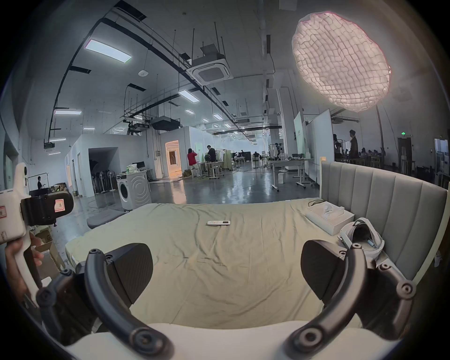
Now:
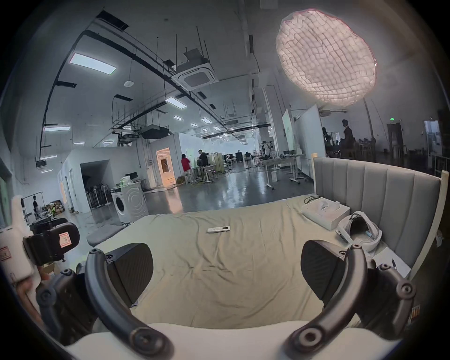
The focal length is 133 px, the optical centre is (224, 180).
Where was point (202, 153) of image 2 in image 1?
[210, 149]
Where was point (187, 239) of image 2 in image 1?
[186, 229]
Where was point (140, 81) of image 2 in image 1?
[155, 72]
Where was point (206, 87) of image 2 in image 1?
[220, 83]
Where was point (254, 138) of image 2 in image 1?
[264, 139]
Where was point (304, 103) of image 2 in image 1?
[317, 108]
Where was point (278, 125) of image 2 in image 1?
[289, 127]
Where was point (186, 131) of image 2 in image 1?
[196, 125]
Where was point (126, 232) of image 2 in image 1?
[126, 219]
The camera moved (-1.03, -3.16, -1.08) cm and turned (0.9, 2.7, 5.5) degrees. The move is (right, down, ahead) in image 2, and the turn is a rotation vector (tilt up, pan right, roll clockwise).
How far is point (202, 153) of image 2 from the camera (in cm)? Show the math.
In image 1: (210, 149)
Lens distortion: small
Corrected for the turn = (210, 149) rotated by (-0.9, -2.7, -5.5) degrees = (201, 153)
Shift in x = 201 - 202 = -1 px, too small to triangulate
Estimated depth ≈ 715.7 cm
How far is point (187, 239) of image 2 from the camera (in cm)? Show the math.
In image 1: (186, 229)
Lens distortion: too large to triangulate
Estimated depth ≈ 82.6 cm
